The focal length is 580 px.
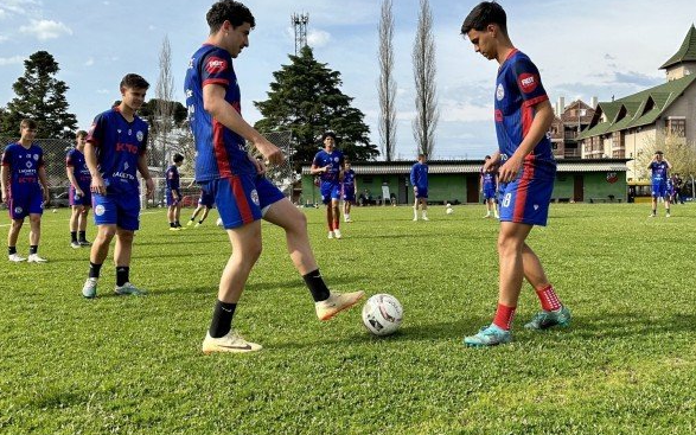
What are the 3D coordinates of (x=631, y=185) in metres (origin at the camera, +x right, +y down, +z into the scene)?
(30.26, -3.40, 59.32)

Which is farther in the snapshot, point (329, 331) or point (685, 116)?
point (685, 116)

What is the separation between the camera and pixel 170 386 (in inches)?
133

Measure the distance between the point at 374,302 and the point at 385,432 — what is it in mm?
1712

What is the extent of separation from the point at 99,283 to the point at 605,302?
582cm

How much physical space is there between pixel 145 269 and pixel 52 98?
220ft

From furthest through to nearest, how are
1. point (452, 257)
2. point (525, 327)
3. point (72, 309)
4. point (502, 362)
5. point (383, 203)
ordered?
point (383, 203), point (452, 257), point (72, 309), point (525, 327), point (502, 362)

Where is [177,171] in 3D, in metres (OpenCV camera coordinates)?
(-5.67, -1.56, 19.69)

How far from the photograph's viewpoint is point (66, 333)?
15.5 feet

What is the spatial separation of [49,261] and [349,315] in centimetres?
668

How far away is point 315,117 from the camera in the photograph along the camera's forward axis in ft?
187

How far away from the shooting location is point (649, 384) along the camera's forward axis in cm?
301

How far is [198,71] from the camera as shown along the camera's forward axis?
411 cm

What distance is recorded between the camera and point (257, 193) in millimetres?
4269

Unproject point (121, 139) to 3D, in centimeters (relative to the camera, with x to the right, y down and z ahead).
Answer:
(-249, -87, 655)

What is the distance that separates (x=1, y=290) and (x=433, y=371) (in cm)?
555

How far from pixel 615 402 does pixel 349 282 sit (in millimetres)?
4277

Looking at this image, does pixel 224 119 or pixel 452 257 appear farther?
pixel 452 257

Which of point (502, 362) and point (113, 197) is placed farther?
point (113, 197)

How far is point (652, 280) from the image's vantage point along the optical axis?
20.6 ft

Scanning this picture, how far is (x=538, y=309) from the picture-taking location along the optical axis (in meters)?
5.00

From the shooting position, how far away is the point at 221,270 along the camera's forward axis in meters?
8.28

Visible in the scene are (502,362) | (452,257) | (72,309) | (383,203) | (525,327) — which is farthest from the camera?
(383,203)
